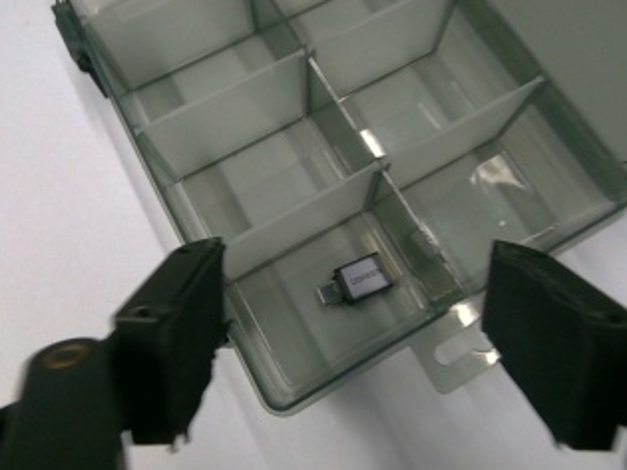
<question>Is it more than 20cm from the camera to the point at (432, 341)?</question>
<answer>No.</answer>
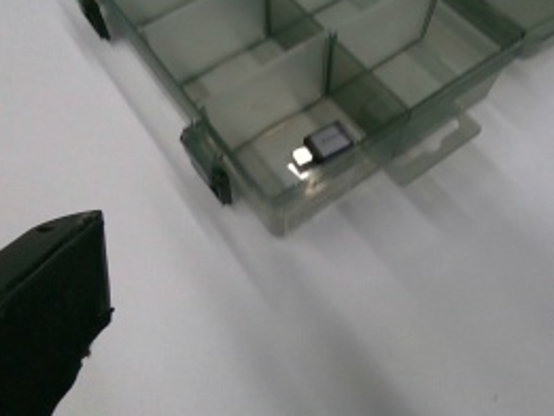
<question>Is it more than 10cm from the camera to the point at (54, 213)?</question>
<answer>Yes.</answer>
